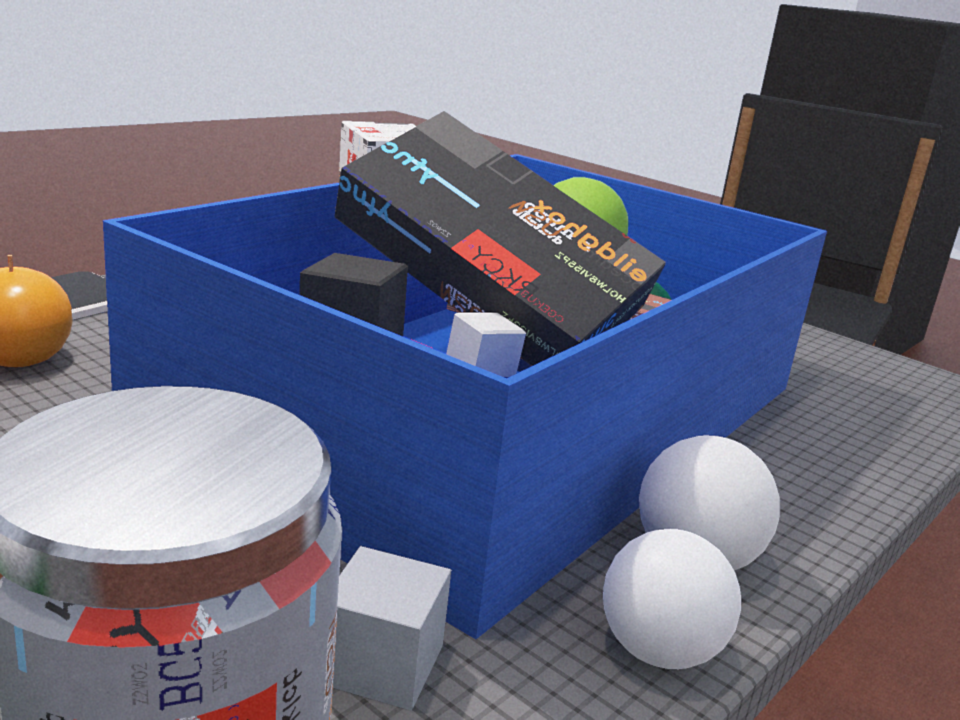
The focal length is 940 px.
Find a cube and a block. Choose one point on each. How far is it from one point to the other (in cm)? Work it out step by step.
Cube: pixel (487, 342), depth ≈ 47.1 cm
Block: pixel (389, 626), depth ≈ 34.6 cm
Gap in the image plane ≈ 11.3 cm
Depth gap = 47.1 − 34.6 = 12.5 cm
Total distance = √(gap in the image plane² + depth gap²) = √(11.3² + 12.5²) = 16.9 cm
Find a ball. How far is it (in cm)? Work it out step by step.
Pixel: (712, 496)
Opposite edges: (648, 469), (777, 523)
Apparent size = √((777 − 648)² + (523 − 469)²) = 140 px
True size ≈ 6.4 cm
Depth = focal length × true size / apparent size = 940 × 6.4 / 140 = 43.0 cm
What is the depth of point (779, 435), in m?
0.616
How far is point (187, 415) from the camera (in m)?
0.243
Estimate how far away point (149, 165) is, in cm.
442.6
